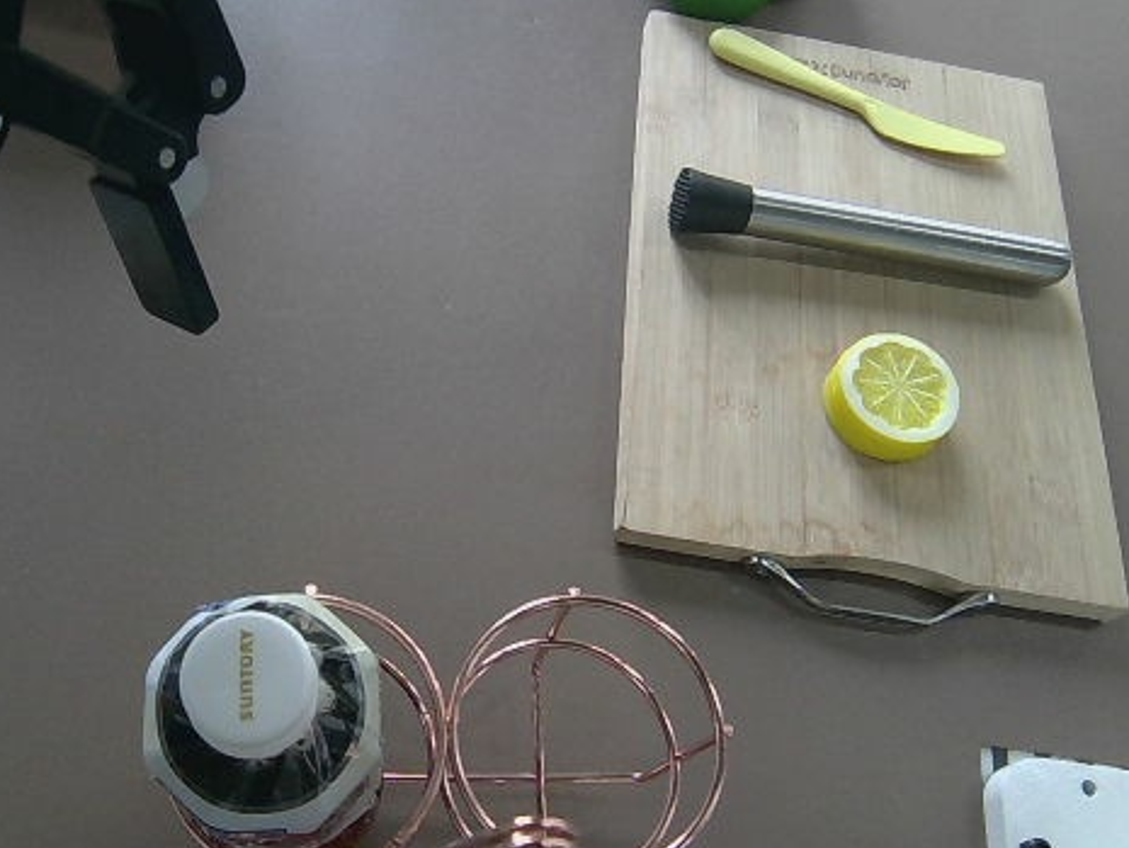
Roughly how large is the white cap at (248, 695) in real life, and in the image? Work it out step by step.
Real span ≈ 3.6 cm
Opposite edges: (248, 611), (248, 756)
Span in pixels = 756 - 611 = 145 px
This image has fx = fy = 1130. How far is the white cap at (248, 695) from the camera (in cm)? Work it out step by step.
Distance from the camera = focal length * real span / span in pixels = 1130 * 3.6 / 145 = 28.1 cm
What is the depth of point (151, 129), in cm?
23.8
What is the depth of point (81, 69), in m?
0.601
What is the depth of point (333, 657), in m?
0.306
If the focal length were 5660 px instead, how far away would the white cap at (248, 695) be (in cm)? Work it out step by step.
Distance from the camera = focal length * real span / span in pixels = 5660 * 3.6 / 145 = 140.5 cm
